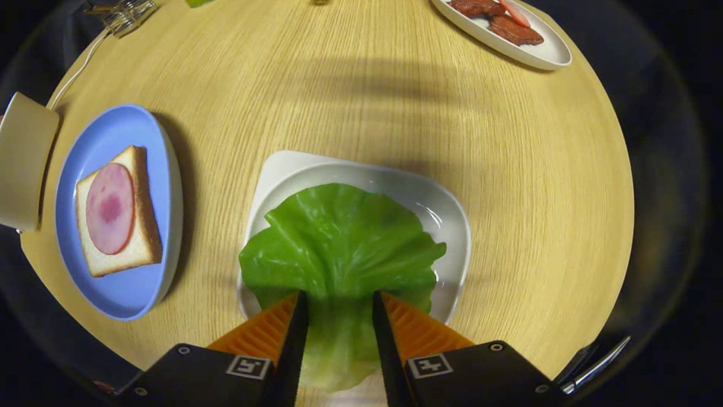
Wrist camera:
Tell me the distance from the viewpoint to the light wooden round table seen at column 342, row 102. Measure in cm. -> approx. 17.6 centimeters
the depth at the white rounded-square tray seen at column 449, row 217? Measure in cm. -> approx. 16.0 centimeters
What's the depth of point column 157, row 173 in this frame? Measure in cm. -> approx. 14.6 centimeters
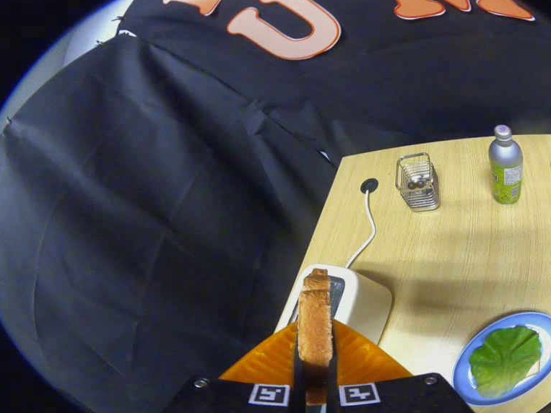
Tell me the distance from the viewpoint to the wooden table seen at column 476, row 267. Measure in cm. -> approx. 29.4 centimeters
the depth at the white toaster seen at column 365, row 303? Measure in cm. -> approx. 30.7 centimeters
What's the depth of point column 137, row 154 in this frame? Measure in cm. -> approx. 68.8 centimeters
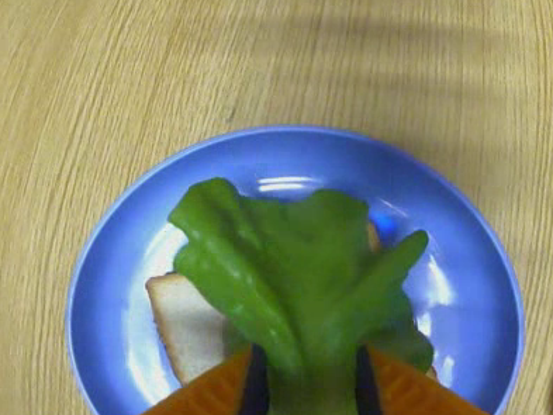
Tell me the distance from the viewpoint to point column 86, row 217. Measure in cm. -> approx. 23.8 centimeters
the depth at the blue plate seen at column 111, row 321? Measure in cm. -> approx. 21.2 centimeters
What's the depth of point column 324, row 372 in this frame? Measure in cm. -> approx. 14.6 centimeters
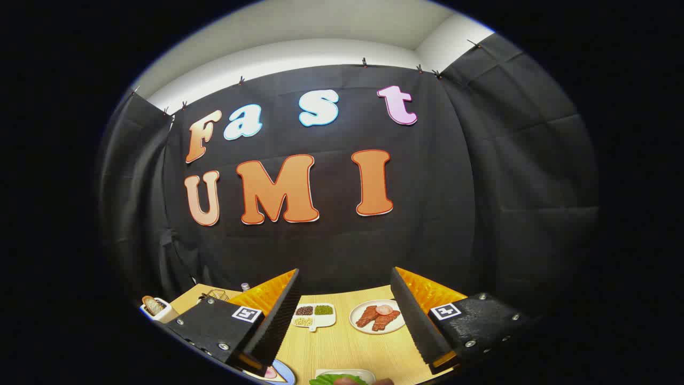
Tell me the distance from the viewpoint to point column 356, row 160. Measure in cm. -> approx. 73.9 centimeters
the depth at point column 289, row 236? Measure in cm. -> approx. 73.6 centimeters
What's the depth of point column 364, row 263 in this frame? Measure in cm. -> approx. 74.8 centimeters
